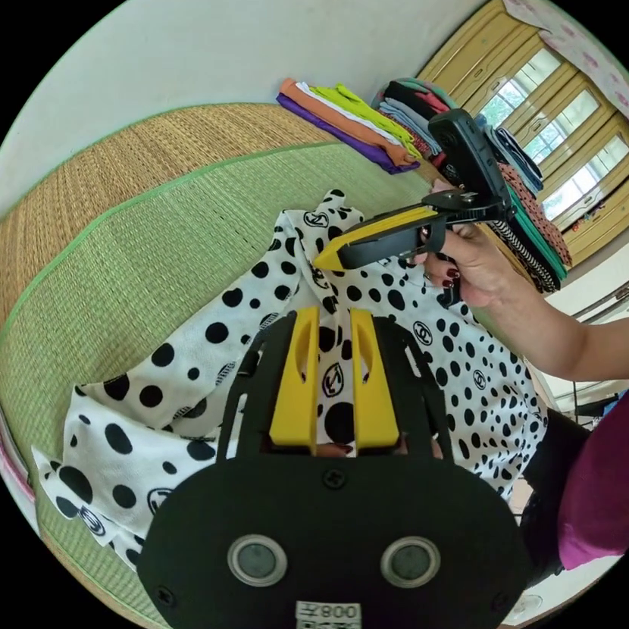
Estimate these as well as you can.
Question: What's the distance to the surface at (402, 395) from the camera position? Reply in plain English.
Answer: The surface at (402, 395) is at a depth of 7.1 centimetres.

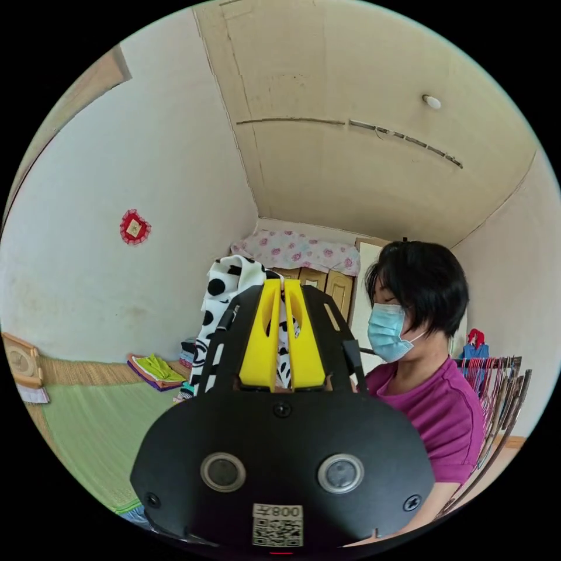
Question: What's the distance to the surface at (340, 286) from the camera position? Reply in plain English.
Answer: The surface at (340, 286) is at a depth of 211.7 centimetres.

